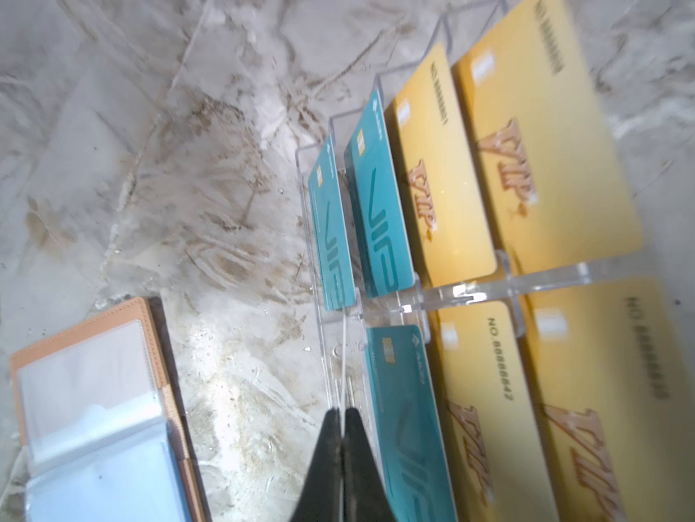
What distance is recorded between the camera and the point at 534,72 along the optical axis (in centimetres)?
9.6

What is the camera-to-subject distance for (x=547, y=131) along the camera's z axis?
0.302 feet

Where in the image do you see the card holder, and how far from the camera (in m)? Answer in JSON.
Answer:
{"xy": [89, 384], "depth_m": 0.189}

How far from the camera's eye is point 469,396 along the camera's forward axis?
0.362ft

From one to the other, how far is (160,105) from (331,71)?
13.6 centimetres

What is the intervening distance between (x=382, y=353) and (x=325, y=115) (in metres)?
0.162

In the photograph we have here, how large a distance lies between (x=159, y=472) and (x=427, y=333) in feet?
0.596

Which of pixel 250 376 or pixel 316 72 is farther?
pixel 316 72

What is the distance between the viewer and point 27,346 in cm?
20.5

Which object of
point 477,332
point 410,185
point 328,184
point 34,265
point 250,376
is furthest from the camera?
point 34,265

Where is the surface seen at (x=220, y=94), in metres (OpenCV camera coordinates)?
(-0.099, -0.120, 0.224)

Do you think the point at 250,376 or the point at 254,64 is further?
the point at 254,64

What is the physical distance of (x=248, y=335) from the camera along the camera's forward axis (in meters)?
0.194

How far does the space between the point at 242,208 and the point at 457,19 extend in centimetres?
20.6

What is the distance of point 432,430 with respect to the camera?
11.4 cm

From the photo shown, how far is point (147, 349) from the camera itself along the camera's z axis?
0.190 metres

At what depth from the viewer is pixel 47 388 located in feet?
0.627

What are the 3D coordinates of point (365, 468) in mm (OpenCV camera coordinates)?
(4, 46, 70)
